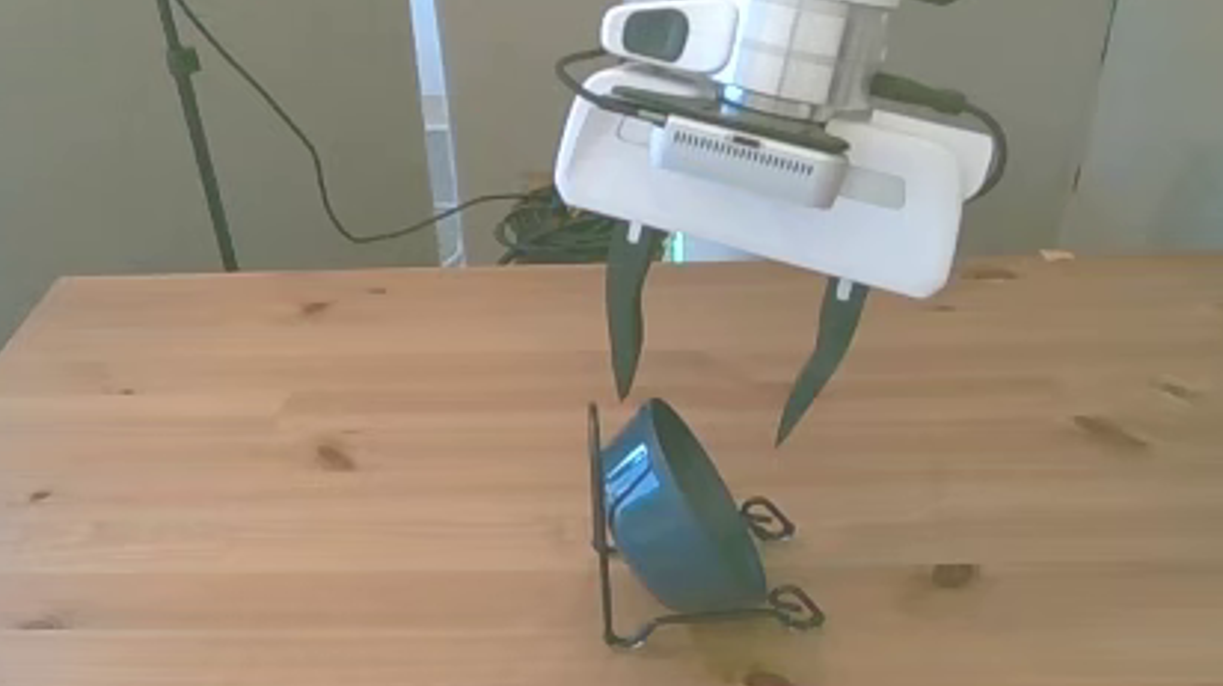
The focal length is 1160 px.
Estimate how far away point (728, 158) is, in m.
0.563
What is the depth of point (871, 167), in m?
0.543
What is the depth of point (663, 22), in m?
0.535
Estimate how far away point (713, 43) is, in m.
0.526
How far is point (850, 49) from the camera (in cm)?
51.4
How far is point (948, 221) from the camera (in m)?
0.537
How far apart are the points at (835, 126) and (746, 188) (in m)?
0.051
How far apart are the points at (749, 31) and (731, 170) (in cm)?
7.1
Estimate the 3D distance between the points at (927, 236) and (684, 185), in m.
0.118
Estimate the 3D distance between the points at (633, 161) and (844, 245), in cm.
11.0
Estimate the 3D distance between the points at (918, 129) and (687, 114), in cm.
10.8
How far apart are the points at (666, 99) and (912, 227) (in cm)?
13.0
